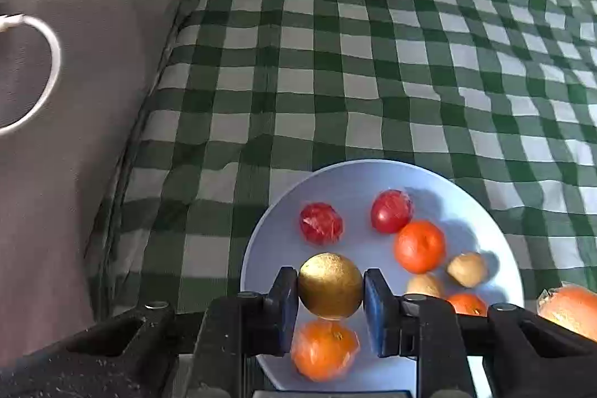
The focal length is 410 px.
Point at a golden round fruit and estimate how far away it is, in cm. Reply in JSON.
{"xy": [330, 285], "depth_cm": 13.0}
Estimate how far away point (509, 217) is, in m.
0.33
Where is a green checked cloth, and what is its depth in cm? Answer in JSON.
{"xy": [510, 29], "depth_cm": 46.9}
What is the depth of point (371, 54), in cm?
40.5
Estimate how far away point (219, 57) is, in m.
0.37
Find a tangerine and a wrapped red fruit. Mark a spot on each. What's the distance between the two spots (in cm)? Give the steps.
Tangerine: at (420, 245), depth ≈ 27.2 cm
Wrapped red fruit: at (321, 223), depth ≈ 27.1 cm
Difference in the image plane ≈ 6.9 cm
Depth difference = 27.2 - 27.1 = 0.1 cm
Total distance = √(difference in the image plane² + depth difference²) = √(6.9² + 0.1²) = 6.9 cm
